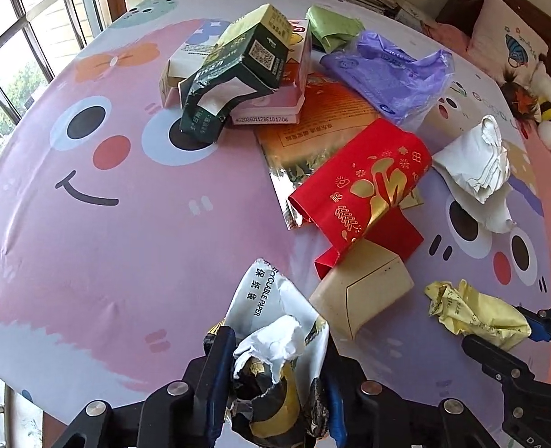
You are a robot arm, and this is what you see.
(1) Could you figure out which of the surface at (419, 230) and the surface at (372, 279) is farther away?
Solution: The surface at (419, 230)
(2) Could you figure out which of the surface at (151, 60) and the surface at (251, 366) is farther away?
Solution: The surface at (151, 60)
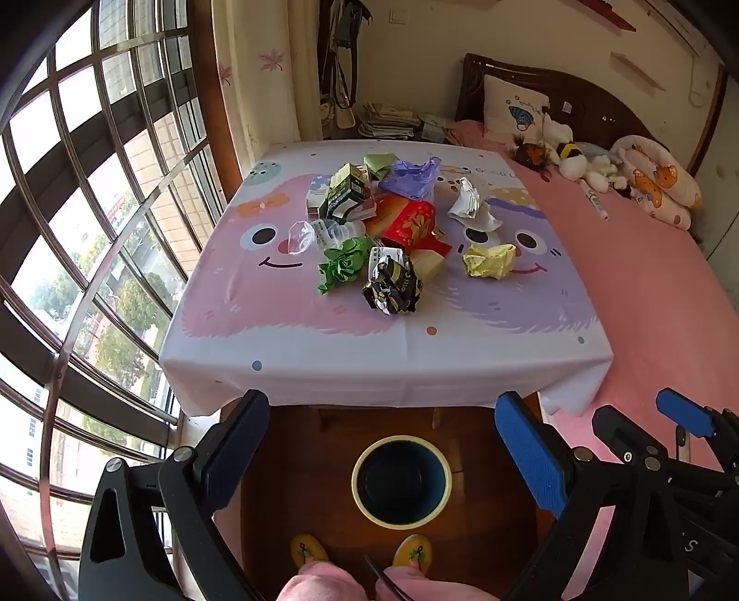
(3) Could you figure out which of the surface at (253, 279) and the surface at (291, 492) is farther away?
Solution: The surface at (291, 492)
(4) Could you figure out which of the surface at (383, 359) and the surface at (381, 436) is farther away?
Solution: The surface at (381, 436)
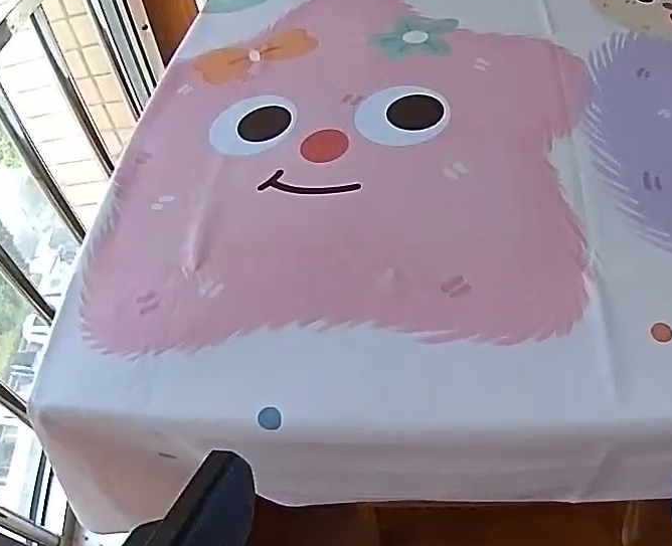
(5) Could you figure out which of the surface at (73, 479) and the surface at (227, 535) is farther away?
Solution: The surface at (73, 479)
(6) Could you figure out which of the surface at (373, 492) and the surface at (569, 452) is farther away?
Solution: The surface at (373, 492)
